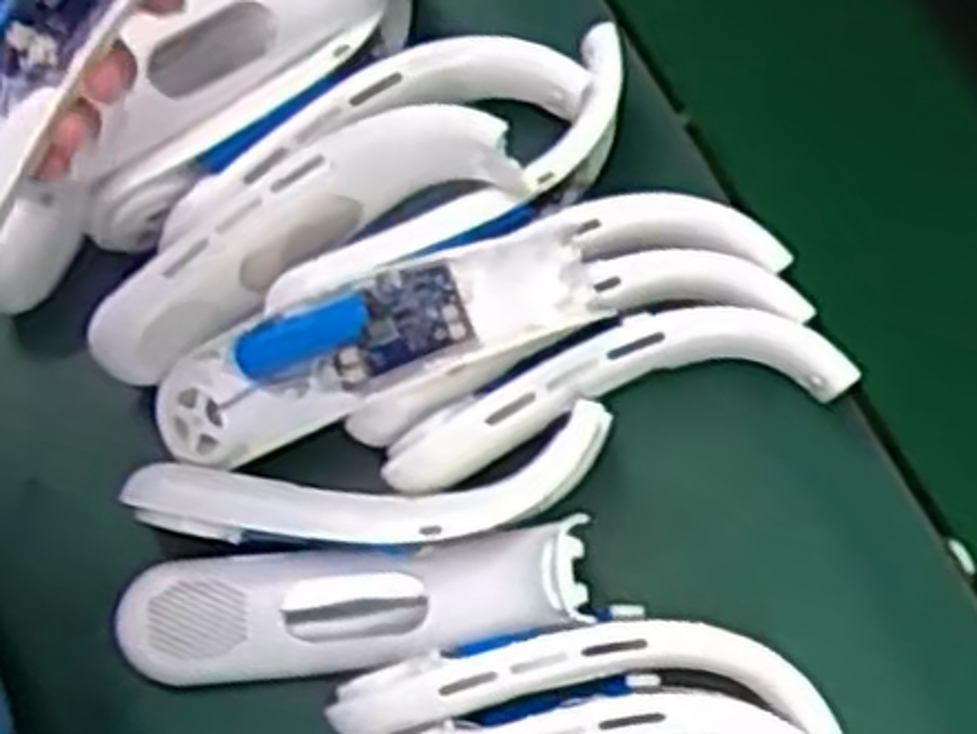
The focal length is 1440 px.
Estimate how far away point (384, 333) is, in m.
0.566
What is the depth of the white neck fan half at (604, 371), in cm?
60.1
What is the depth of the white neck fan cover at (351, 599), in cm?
58.6
